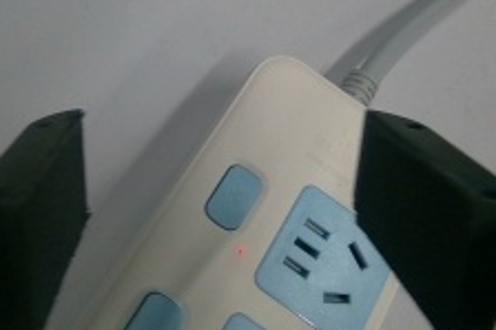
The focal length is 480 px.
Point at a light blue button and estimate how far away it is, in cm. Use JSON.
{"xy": [235, 196], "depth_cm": 14.0}
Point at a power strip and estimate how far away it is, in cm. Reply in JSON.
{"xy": [253, 286], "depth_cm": 13.3}
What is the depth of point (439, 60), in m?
0.199
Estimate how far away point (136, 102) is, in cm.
17.2
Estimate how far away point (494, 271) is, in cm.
6.9
